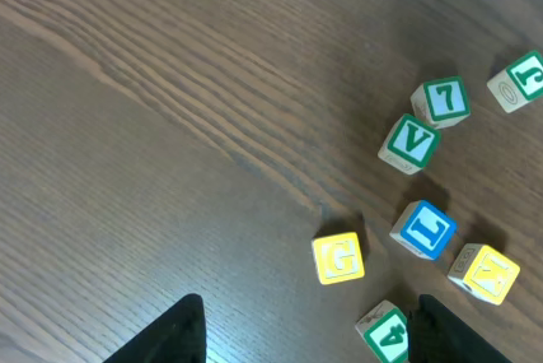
Prompt: In a 1x2 grid whose cells are indexed by decreasing x, which cell contains the green-framed cube at (x=441, y=103), column 1 or column 0?
A) column 0
B) column 1
Response: A

Prompt: Plotting raw top-origin pixel (x, y) centers on a standard y-up chart, which point sits nearer the chart's bottom, the green-framed cube at (x=441, y=103) or the yellow-faced cube at (x=336, y=249)?
A) the yellow-faced cube
B) the green-framed cube
Response: B

Prompt: In a top-to-bottom list of what's in the photo, would the green-framed cube at (x=441, y=103) be placed ahead of the yellow-faced cube at (x=336, y=249)?
A) no
B) yes
Response: B

Prompt: Counting objects from the left edge of the photo, would the yellow-faced cube at (x=336, y=249) be counted before the green-framed cube at (x=441, y=103)?
A) yes
B) no
Response: A

